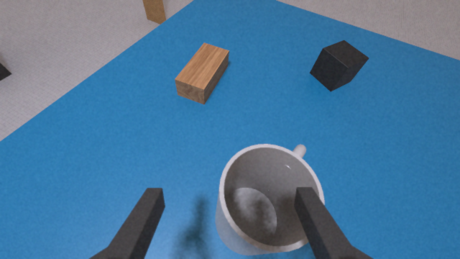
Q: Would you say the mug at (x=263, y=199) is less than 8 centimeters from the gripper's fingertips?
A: No.
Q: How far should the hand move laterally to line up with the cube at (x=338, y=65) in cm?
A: right by 17.4
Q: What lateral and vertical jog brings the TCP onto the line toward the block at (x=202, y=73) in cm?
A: left by 4.0, up by 4.8
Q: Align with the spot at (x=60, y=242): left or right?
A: left
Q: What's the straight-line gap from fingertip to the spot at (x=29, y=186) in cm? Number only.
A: 25.1
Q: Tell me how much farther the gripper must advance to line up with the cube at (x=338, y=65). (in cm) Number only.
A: 23.8
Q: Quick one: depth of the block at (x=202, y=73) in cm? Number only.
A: 30.2
